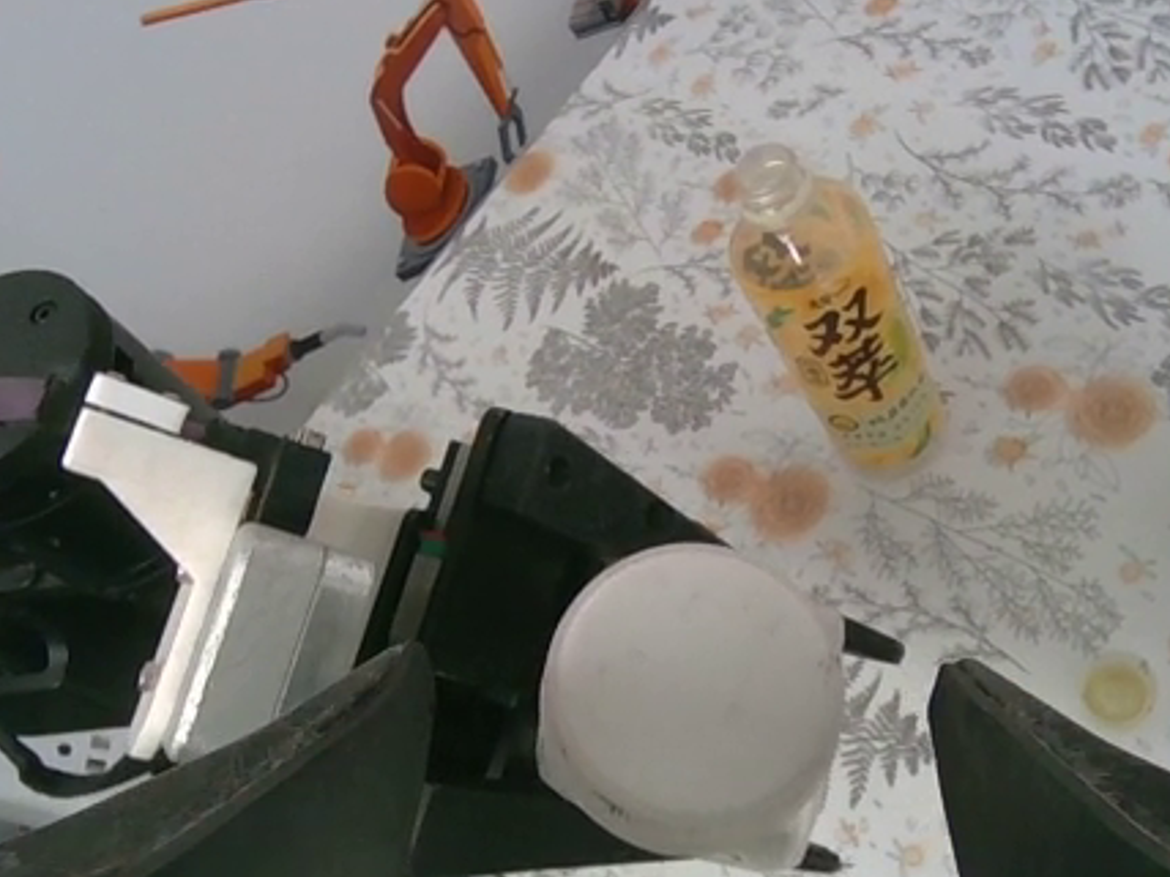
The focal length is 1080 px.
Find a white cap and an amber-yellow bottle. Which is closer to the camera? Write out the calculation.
White cap: pixel (695, 678), depth ≈ 13.9 cm
Amber-yellow bottle: pixel (805, 247), depth ≈ 43.0 cm
Depths: 13.9 < 43.0
Answer: white cap
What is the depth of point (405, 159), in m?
0.821
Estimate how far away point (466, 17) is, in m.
0.803
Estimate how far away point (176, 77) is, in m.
0.675
